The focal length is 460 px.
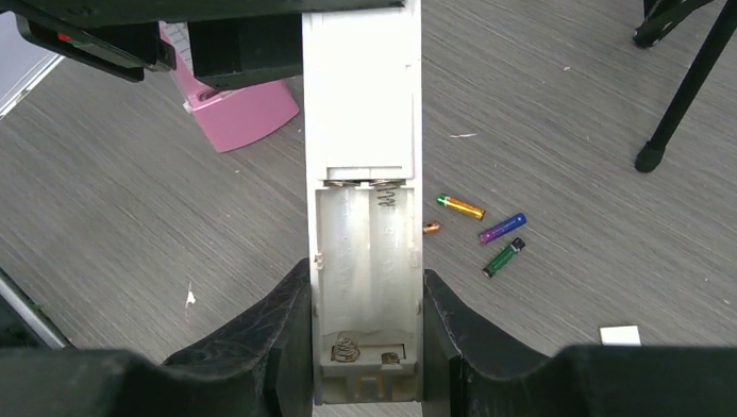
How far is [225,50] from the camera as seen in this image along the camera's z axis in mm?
162

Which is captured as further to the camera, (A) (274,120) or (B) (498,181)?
(A) (274,120)

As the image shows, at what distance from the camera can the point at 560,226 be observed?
1.294 ft

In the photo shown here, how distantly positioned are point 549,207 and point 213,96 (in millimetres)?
312

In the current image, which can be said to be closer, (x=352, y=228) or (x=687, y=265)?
(x=352, y=228)

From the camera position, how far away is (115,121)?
0.497 m

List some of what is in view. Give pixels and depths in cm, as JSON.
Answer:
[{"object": "remote control", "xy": [363, 235], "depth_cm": 13.1}, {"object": "batteries", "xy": [505, 227], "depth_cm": 39.3}]

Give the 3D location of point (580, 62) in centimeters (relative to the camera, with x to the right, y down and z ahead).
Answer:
(20.6, -14.2, 44.6)

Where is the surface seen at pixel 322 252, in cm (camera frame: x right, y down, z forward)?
(-1.3, 1.3, 13.0)

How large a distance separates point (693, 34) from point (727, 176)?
0.149 meters

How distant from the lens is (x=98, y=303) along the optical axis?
429 mm

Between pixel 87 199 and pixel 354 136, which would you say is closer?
pixel 354 136

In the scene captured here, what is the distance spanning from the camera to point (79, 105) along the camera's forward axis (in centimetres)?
51.1

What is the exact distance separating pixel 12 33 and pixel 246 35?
21.93 inches

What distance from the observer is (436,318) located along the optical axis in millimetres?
100

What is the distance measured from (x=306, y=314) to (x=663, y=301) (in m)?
0.360

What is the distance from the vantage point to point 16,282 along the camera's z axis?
1.470ft

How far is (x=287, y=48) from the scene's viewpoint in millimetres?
158
